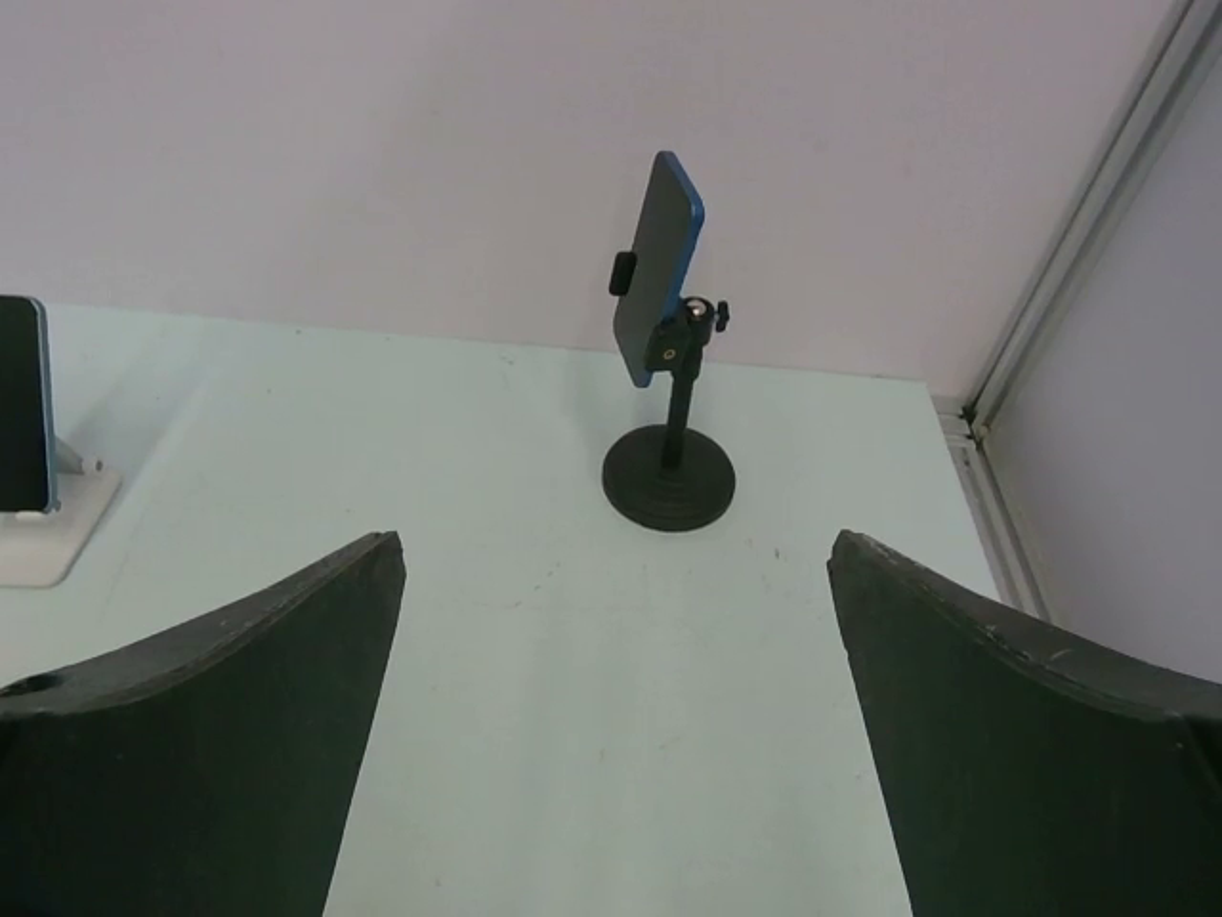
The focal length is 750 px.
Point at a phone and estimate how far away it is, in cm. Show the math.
Pixel: (27, 434)
Opposite edges: (28, 298), (28, 511)
Span in the image = 511 - 298 = 213 px
Physical span ≈ 14.1 cm
Depth = focal length * physical span / span in the image = 750 * 14.1 / 213 = 49.6 cm
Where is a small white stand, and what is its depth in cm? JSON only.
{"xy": [41, 543], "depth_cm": 54.3}
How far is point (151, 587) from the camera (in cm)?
52.6
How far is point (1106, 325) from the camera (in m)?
0.584
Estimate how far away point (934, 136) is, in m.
0.580
